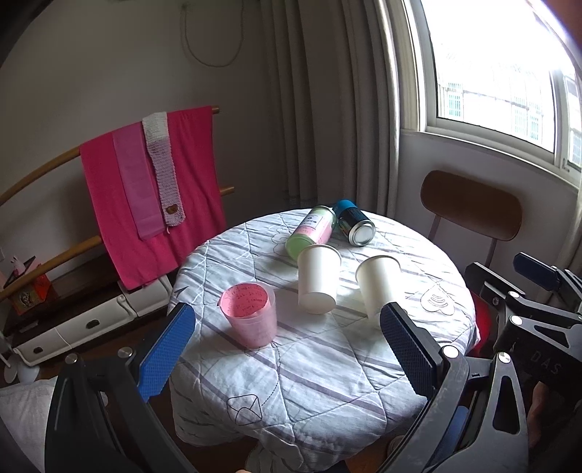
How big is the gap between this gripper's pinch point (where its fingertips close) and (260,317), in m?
0.129

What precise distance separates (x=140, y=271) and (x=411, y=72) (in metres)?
1.602

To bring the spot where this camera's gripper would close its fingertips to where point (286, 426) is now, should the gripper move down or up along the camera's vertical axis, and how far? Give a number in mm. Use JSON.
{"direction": "down", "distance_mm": 161}

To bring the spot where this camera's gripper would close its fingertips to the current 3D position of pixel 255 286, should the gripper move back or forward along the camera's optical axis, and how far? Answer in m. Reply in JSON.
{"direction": "forward", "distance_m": 0.157}

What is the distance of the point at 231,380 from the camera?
8.89 inches

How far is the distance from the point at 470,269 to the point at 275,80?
1503 mm

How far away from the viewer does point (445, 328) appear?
0.246 metres

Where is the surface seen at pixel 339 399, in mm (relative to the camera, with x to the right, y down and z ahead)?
(59, 174, 195)

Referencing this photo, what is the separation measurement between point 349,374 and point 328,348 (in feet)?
0.155

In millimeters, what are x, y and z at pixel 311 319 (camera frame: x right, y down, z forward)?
(37, 114, 307)

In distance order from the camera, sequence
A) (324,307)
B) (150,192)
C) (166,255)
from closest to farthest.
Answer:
1. (324,307)
2. (150,192)
3. (166,255)

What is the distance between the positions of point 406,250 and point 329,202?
0.875 m

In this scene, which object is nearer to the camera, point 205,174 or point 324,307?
point 324,307

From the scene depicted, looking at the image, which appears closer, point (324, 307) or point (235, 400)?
point (235, 400)

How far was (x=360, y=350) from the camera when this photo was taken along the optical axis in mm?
250

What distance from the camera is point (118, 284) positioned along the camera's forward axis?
95.7 cm

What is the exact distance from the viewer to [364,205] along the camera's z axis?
1027 millimetres

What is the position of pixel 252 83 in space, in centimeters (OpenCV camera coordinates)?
(-23.4, -109.9, 128.2)

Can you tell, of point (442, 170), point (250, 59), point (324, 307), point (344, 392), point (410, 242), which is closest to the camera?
point (344, 392)

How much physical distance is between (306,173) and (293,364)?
3.922 ft

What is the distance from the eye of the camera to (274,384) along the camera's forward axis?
0.725 ft

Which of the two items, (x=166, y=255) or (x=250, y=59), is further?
(x=250, y=59)

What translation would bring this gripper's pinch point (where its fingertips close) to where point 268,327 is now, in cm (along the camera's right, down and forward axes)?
(-2.2, 7.3, 13.2)

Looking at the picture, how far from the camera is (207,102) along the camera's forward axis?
1170 millimetres

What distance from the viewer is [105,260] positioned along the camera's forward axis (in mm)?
1035

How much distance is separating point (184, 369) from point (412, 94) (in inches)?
44.99

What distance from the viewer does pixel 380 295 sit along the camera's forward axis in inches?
10.41
